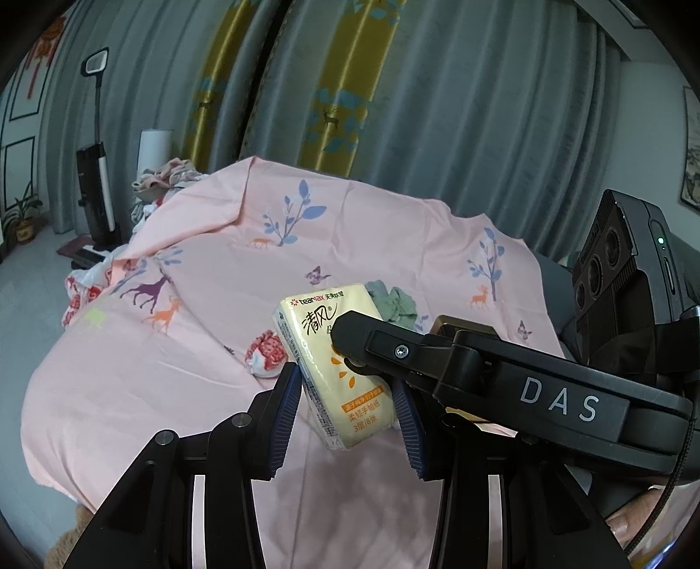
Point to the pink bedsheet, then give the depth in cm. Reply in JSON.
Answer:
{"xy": [210, 272], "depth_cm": 48.4}

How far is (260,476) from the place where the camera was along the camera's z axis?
0.201ft

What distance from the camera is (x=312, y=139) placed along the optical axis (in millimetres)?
981

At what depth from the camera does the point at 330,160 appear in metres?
1.015

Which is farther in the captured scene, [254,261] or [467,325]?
[254,261]

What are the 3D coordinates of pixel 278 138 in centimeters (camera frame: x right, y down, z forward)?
(-29.4, -68.0, 96.7)

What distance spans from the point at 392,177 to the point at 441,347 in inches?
44.24

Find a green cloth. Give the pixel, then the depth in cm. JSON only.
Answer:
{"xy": [396, 301], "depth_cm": 39.7}

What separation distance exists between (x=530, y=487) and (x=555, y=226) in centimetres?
158.0

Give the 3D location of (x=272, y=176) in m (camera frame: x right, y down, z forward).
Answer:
(-0.212, -0.345, 0.683)

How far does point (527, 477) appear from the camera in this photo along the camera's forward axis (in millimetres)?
47

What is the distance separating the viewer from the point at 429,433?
7.3cm

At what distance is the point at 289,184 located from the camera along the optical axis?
683mm

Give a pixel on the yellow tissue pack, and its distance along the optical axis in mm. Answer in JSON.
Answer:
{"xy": [334, 363], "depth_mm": 116}

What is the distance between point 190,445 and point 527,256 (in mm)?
974

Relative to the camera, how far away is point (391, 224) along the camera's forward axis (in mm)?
712

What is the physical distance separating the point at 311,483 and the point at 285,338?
0.652ft

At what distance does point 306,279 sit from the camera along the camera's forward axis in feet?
1.875

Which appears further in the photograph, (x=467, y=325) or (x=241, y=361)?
(x=467, y=325)

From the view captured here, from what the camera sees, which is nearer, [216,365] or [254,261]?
[216,365]
